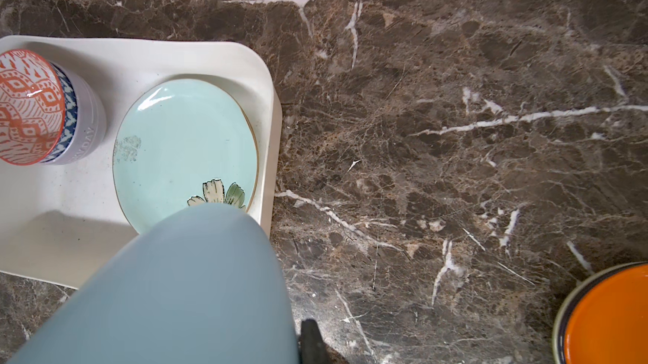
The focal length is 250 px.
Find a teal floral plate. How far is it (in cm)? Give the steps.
Position in the image: (185, 153)
Edge pixels: (112, 166), (253, 135)
Size in the image = √((253 − 112)² + (166 − 135)²) = 144 px
Physical size ≈ 19.2 cm
Depth = focal length × physical size ÷ size in the image = 250 × 19.2 ÷ 144 = 33.3 cm
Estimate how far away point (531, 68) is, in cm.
25.6
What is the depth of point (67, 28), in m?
0.361
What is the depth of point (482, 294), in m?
0.268
